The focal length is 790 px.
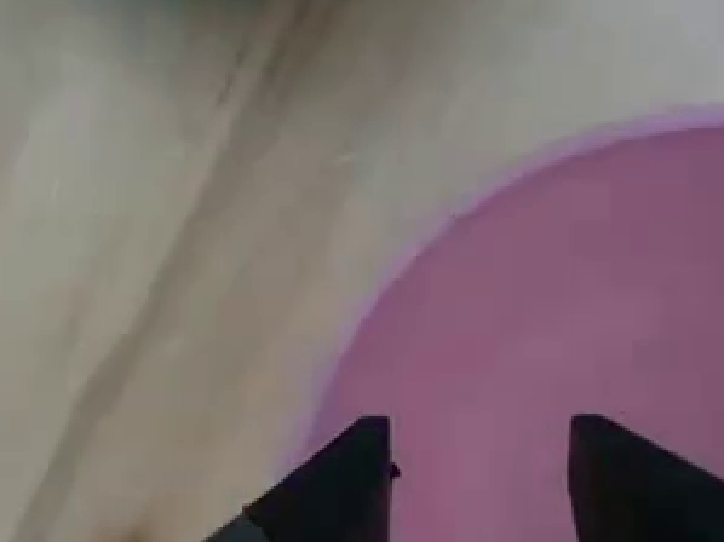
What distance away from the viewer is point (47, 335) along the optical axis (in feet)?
0.691

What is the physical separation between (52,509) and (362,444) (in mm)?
144

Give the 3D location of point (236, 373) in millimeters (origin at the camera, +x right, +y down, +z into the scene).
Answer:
(-33, 27, 206)

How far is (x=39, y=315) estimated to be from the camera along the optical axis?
21.1 cm

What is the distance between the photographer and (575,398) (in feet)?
0.601

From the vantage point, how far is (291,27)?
218 mm

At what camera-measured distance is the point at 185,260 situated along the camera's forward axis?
0.694 ft

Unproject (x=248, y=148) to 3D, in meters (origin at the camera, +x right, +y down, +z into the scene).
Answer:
(-0.030, -0.033, 0.214)

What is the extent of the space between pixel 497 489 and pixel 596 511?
0.346ft

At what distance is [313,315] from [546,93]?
8.6 centimetres

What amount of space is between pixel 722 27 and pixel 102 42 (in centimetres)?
16.9

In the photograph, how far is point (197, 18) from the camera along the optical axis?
0.720 ft

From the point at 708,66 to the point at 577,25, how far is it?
0.121 feet

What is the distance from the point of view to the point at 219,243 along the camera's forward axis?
0.695 feet

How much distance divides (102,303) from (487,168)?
0.357ft

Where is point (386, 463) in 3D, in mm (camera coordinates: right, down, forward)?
(3, 24, 96)

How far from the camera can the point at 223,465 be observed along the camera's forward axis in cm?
20.3

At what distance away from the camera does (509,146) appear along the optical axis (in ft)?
0.691
